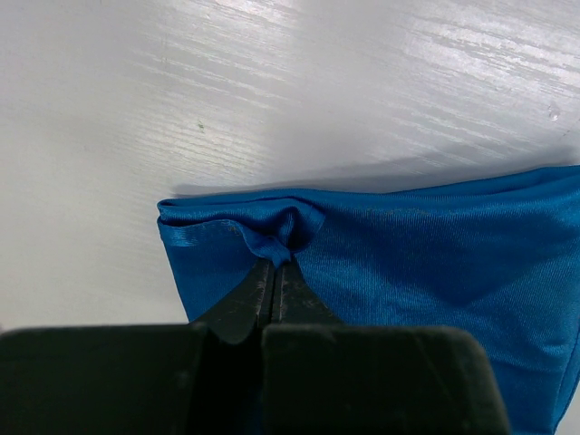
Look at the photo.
i need the depth for the surface at (495, 347)
Approximately 16.6 cm

If I'm looking through this camera, how far away is the surface at (408, 13)?
Approximately 10.6 cm

How far away from the viewer does the surface at (159, 246) sit?
Approximately 16.2 cm

How far away does the surface at (197, 22) sit from the point where this was shot?
Approximately 11.4 cm

How far is the surface at (443, 74) from me, looking through this camera?
Approximately 11.4 cm

what depth is the surface at (227, 149) at
Approximately 13.5 cm

